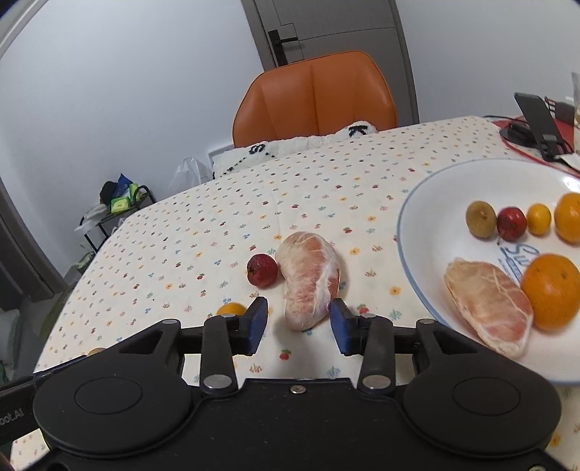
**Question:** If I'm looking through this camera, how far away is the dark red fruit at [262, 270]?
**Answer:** Around 19.8cm.

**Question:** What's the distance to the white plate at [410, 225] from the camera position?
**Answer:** Roughly 16.3cm.

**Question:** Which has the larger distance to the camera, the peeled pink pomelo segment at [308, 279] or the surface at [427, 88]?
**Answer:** Probably the surface at [427, 88].

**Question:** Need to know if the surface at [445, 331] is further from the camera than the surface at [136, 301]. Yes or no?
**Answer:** no

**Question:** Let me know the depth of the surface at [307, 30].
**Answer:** About 120.3cm from the camera.

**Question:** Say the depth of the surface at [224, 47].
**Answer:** Estimated at 122.7cm.

